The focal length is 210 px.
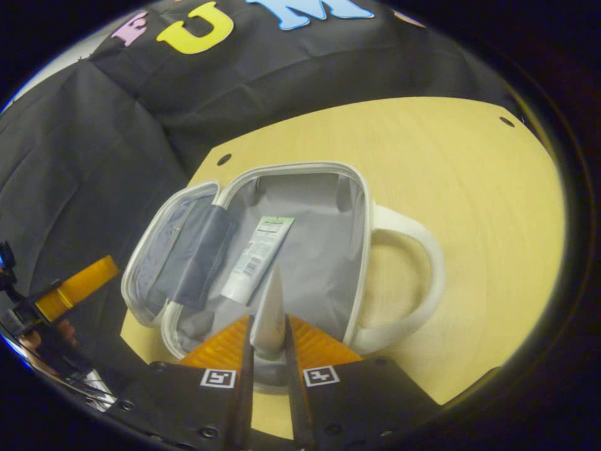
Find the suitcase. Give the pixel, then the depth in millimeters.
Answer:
[303,168], 269 millimeters

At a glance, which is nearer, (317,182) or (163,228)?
(317,182)

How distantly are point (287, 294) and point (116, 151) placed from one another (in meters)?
0.995

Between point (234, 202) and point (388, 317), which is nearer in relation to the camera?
point (388, 317)

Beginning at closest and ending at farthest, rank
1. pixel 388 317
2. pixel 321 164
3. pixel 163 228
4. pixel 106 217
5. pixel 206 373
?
1. pixel 206 373
2. pixel 388 317
3. pixel 321 164
4. pixel 163 228
5. pixel 106 217

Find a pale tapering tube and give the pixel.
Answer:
[270, 300]

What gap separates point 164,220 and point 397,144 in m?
0.590

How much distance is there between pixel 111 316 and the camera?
671mm

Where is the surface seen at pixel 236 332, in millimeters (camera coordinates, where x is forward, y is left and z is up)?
(104, 37, -78)

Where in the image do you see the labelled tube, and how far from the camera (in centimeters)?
(258, 254), 29.1 centimeters

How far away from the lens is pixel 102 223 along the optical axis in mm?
740

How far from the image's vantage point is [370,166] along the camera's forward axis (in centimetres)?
33.4

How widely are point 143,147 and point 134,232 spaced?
1.938 ft

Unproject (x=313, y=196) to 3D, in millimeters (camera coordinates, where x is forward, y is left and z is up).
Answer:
(301, -21, 49)

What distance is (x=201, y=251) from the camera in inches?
10.29

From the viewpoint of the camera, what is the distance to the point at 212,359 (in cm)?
7.1

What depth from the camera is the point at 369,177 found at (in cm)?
31.9

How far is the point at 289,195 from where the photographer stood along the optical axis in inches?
12.52

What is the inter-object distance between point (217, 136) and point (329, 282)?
874 millimetres

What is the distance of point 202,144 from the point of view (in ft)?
2.670
